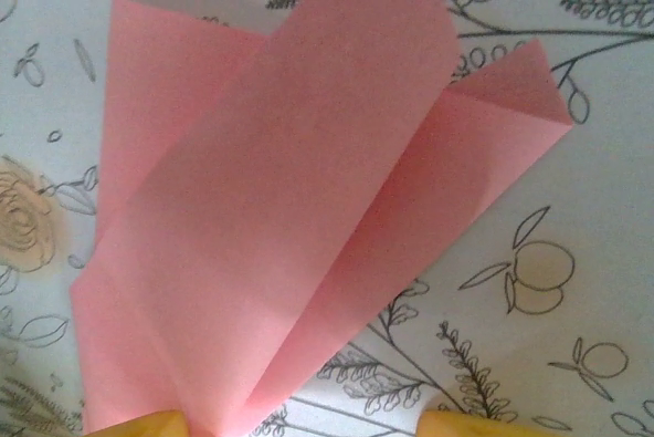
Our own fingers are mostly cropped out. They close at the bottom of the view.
Give the sideways, vertical and forward/back distances from the fingertips to the paper at (306,144).
1) left by 0 cm; up by 6 cm; forward by 1 cm
2) left by 0 cm; down by 6 cm; forward by 1 cm
1
